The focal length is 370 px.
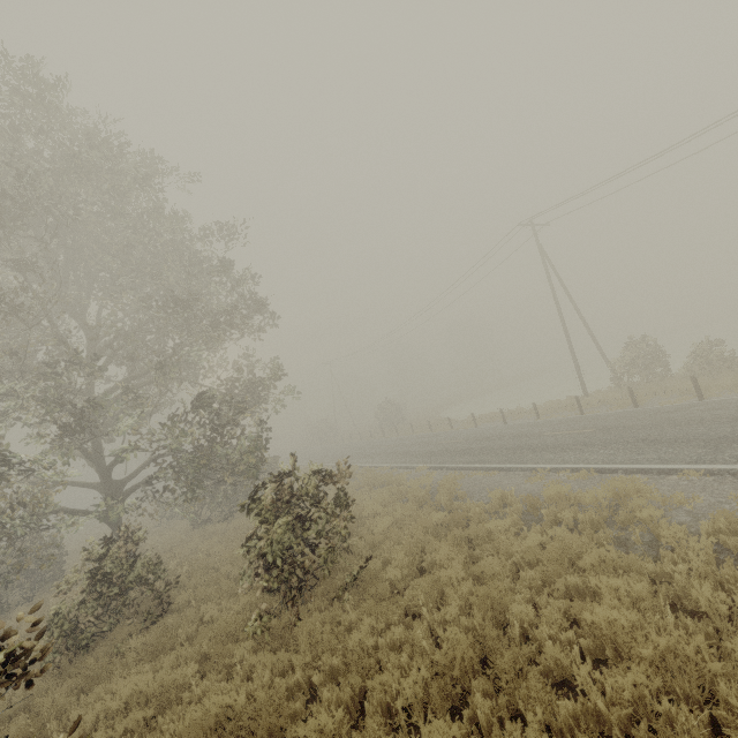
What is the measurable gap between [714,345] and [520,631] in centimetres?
2023

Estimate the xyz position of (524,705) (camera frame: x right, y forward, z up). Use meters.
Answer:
(1.74, 4.14, -3.78)

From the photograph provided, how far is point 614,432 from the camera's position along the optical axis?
1310 centimetres

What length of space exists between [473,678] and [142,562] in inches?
339

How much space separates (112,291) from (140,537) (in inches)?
454

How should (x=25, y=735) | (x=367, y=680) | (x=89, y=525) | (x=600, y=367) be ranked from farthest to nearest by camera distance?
(x=600, y=367) → (x=89, y=525) → (x=25, y=735) → (x=367, y=680)

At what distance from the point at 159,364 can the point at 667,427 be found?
17260 mm

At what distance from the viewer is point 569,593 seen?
20.1 ft

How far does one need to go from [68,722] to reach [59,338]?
12.8 m

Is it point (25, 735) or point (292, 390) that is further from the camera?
point (292, 390)

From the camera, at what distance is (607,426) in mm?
14312

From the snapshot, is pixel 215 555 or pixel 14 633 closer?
pixel 14 633

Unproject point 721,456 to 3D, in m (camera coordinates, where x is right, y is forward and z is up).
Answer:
(8.38, 8.78, -2.07)

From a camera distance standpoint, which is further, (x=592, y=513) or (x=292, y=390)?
(x=292, y=390)

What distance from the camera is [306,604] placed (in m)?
8.02

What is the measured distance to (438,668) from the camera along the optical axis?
4.96m

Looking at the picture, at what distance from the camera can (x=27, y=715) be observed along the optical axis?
22.2 ft

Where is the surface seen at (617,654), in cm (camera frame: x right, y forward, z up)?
(314, 467, -361)

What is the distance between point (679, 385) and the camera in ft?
55.8

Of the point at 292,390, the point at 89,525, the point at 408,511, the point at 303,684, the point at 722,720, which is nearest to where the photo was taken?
the point at 722,720

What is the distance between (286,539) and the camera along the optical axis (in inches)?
290
